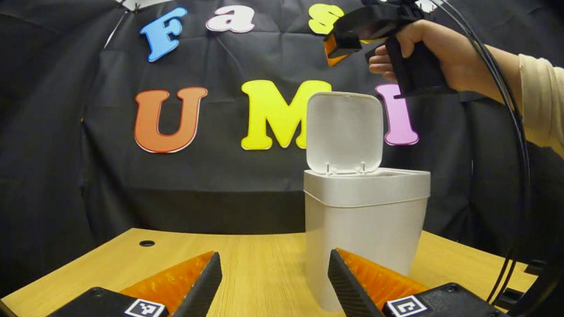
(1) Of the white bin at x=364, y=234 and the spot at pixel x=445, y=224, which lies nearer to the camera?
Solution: The white bin at x=364, y=234 sits closer.
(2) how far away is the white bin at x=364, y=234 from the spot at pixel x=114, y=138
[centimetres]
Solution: That's roughly 91.0 cm.
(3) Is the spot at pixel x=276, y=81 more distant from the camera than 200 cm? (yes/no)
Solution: no
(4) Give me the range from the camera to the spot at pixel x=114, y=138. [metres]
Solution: That's 0.703 m.
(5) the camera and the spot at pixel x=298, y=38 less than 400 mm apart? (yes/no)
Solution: no
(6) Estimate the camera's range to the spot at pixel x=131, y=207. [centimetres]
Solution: I'd estimate 70.1 cm.
